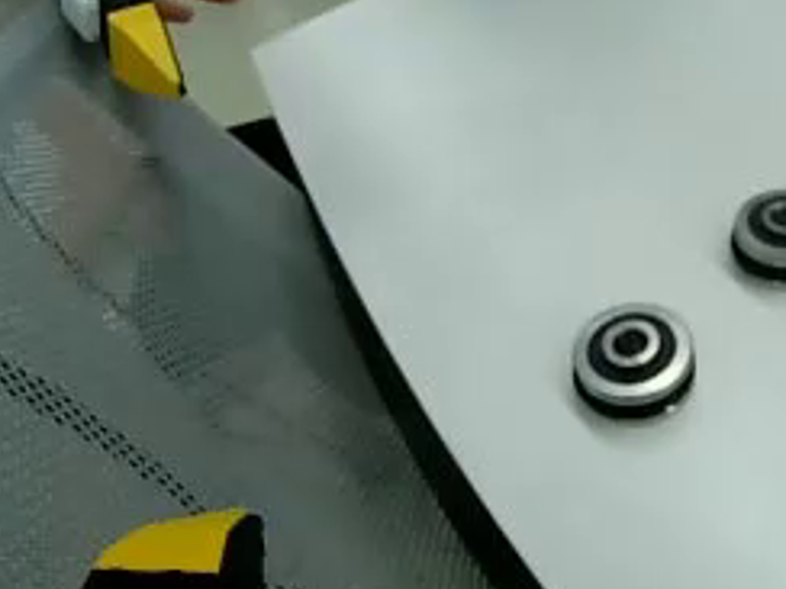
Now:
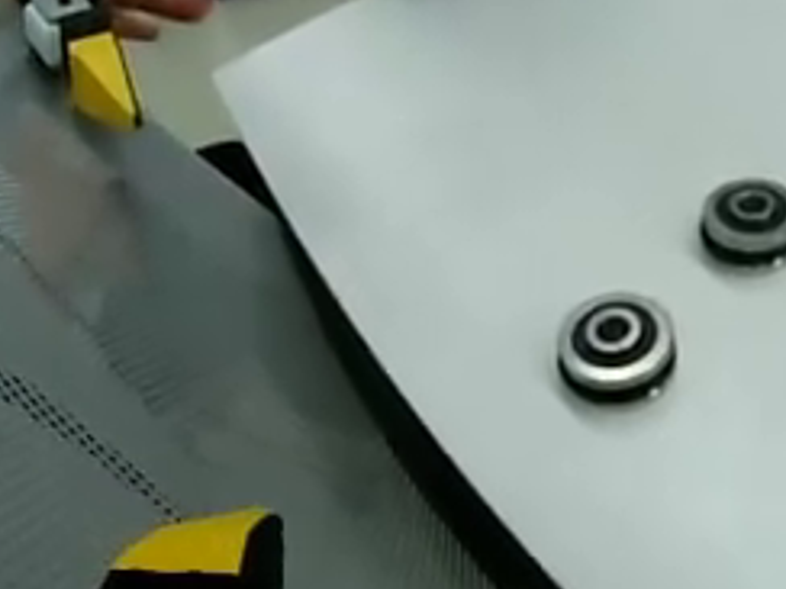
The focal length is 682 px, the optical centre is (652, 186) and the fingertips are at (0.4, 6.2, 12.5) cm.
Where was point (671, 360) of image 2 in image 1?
[690, 376]
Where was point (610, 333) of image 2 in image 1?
[627, 346]
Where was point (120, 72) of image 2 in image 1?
[163, 41]
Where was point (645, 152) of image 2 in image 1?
[684, 151]
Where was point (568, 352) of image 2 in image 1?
[583, 365]
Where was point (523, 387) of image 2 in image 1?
[536, 397]
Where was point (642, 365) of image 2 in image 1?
[659, 380]
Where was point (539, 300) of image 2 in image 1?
[560, 305]
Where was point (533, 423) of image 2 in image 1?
[545, 434]
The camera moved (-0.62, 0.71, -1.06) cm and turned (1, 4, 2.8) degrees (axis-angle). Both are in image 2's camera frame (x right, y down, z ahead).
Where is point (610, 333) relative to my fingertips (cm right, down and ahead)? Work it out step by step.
Match in image 1: (627, 346)
Lens distortion: small
With the camera's turn undone = (627, 346) rotated by (-1, -4, -2.8) degrees = (587, 362)
Shift in y = 362 - 333 = 29 px
Pixels from centre = 362 - 186 = 176 px
Depth = (focal length * move down - pixels from centre * move ahead) / shift = (682 * 0.71 - 176 * (-1.06)) / 29 = (484.22 - (-186.56)) / 29 = 670.78 / 29 = 23.1 cm
Right of the camera = (x - centre x) * depth / focal length = (610 - 652) * 23.1 / 682 = -1.4 cm
Down from the camera = (y - centre y) * depth / focal length = (333 - 186) * 23.1 / 682 = 5.0 cm
From the fingertips = (right, down, depth) - fingertips = (-1.4, 5.0, 23.1) - (0.4, 6.2, 12.5) = (-1.8, -1.2, 10.6) cm
If I closed now, would that point be between the fingertips? no
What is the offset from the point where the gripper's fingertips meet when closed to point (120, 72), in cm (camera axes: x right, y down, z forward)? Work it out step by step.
Match in image 1: (163, 41)
Lens distortion: too large to triangulate
Depth by eye ≈ 19.1 cm
Right of the camera ≈ -19.5 cm
Down from the camera ≈ -4.2 cm
From the fingertips = (right, down, depth) - fingertips = (-19.5, -4.2, 19.1) - (0.4, 6.2, 12.5) = (-19.9, -10.4, 6.6) cm
If I closed now, would that point be between the fingertips? no
